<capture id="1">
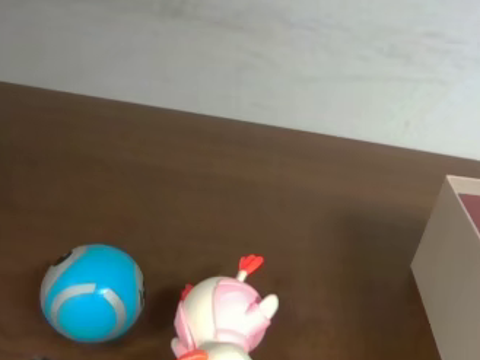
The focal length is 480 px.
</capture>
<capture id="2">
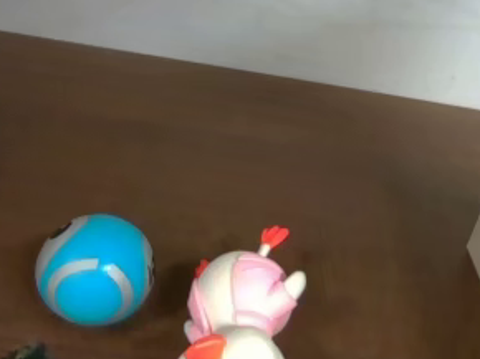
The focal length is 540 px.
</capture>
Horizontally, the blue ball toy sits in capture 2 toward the left.
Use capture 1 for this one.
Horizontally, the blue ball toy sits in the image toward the left.
